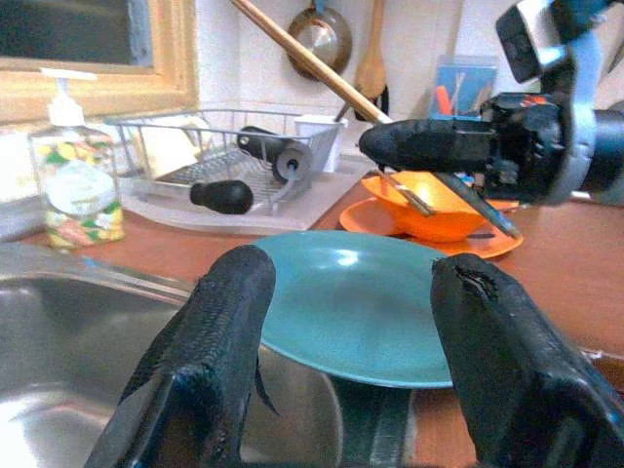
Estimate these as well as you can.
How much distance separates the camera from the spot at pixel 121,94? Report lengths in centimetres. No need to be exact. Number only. 61
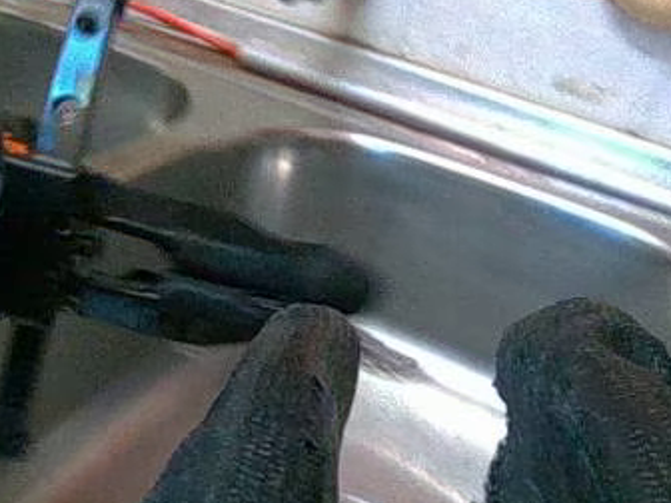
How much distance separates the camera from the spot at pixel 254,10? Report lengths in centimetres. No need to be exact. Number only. 65
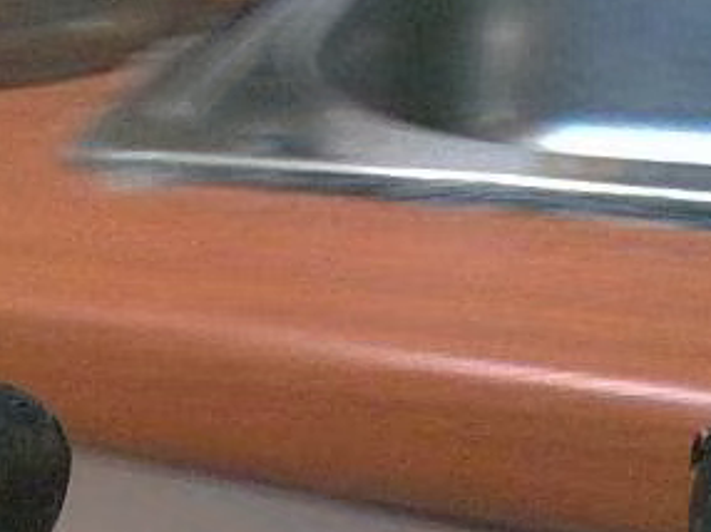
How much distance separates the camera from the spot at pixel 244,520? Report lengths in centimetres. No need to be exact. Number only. 23
